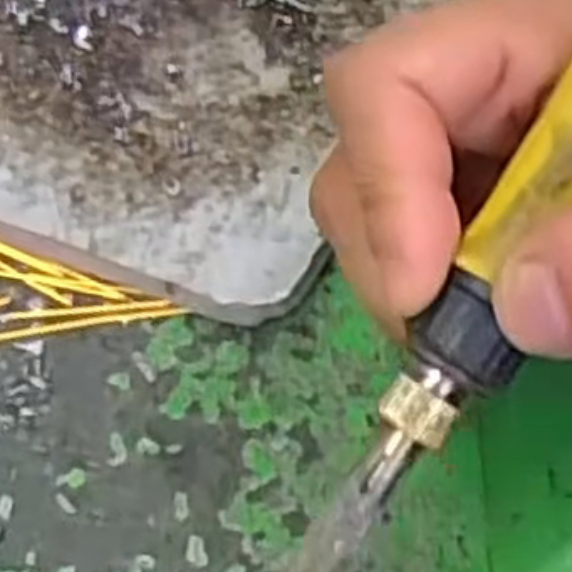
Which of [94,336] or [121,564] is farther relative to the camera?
[94,336]

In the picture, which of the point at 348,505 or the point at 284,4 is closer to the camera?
the point at 348,505

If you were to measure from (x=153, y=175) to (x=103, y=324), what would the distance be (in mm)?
34

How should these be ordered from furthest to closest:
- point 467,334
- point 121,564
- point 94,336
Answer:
1. point 94,336
2. point 121,564
3. point 467,334

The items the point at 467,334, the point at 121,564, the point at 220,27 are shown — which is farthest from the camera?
the point at 220,27

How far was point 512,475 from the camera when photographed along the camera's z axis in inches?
9.61

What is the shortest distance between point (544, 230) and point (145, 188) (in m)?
0.101

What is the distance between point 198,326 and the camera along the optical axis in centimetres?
25.4

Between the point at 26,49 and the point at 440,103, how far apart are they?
118mm

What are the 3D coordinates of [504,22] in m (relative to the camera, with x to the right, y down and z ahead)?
(0.037, -0.044, 0.199)

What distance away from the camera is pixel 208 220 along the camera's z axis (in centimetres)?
25.5

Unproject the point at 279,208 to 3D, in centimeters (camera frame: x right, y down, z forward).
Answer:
(-0.1, -1.7, 25.7)

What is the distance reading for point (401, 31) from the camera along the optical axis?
0.197 meters

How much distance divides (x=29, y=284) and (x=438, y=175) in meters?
0.102

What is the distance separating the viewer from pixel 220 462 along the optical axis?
0.240 metres

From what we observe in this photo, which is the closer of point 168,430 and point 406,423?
point 406,423

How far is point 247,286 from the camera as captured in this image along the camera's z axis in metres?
0.248

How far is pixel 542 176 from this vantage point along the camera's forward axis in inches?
7.59

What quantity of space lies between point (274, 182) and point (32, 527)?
0.087 metres

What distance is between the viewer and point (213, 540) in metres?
0.233

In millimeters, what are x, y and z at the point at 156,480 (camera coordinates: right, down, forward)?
(-25, 38, 238)

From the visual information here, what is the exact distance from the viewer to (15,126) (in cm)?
26.3

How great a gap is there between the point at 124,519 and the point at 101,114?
8.9 centimetres
